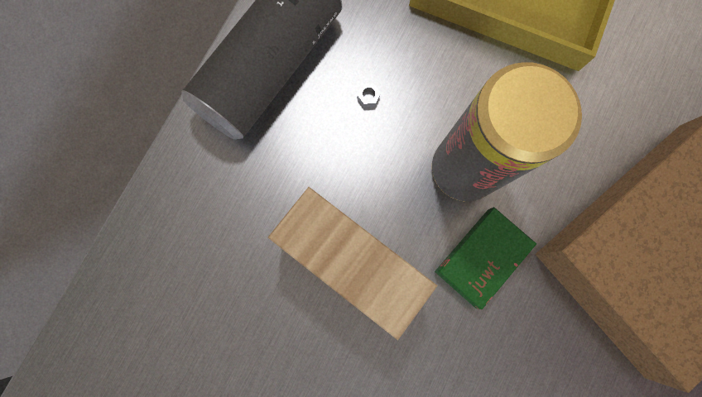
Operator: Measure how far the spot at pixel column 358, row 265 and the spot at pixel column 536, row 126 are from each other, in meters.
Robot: 0.127
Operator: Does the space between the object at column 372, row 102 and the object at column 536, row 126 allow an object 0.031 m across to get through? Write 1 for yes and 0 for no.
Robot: 1
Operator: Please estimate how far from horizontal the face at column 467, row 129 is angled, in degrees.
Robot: 90
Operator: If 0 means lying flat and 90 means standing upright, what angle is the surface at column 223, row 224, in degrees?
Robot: 0
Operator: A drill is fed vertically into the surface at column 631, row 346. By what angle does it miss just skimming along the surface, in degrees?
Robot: 0
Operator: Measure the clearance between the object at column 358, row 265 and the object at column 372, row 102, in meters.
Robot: 0.085
